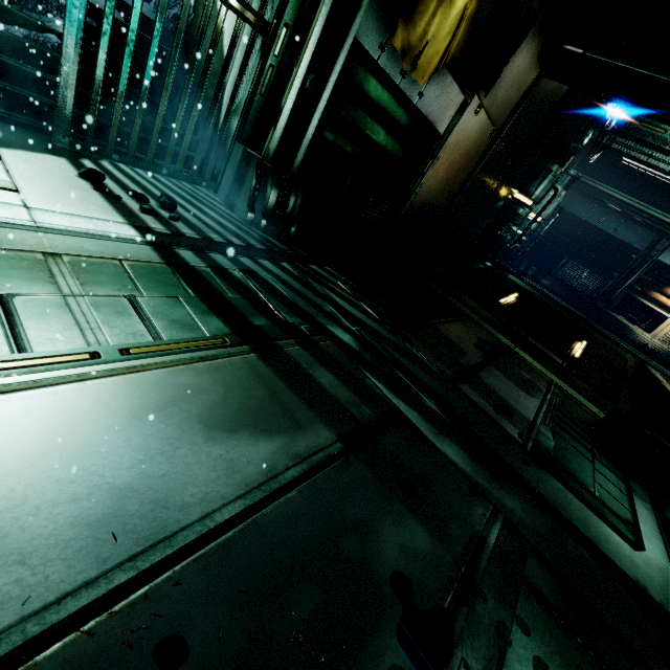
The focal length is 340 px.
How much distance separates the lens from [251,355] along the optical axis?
1736 millimetres

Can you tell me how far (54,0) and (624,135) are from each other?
12476 mm

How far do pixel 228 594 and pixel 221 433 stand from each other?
0.51m

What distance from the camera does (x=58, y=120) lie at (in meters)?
2.48

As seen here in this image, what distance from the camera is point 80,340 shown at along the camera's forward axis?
1297 millimetres

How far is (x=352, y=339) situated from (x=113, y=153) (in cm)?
254

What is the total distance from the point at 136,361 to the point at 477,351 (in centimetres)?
352

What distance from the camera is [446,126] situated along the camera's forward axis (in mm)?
5363

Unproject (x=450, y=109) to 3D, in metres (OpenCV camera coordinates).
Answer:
(1.78, -3.47, 5.15)

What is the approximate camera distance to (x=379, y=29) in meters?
3.53

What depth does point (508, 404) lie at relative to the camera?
9.91ft

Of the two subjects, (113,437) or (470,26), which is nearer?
(113,437)

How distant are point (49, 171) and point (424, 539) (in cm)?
307

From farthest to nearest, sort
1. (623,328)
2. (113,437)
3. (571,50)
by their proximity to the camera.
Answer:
1. (623,328)
2. (571,50)
3. (113,437)

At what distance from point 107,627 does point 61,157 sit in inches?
118

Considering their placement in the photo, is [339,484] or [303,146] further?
[303,146]

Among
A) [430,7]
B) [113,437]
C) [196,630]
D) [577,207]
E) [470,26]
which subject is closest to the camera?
[196,630]

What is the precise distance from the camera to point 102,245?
186 cm

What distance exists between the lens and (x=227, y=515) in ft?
3.44

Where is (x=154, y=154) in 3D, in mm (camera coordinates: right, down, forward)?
(-1624, -1624, 3012)

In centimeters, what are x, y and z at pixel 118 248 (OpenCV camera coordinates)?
(-123, -49, 191)

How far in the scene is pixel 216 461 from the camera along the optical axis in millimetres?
1175

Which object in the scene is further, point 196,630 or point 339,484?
point 339,484
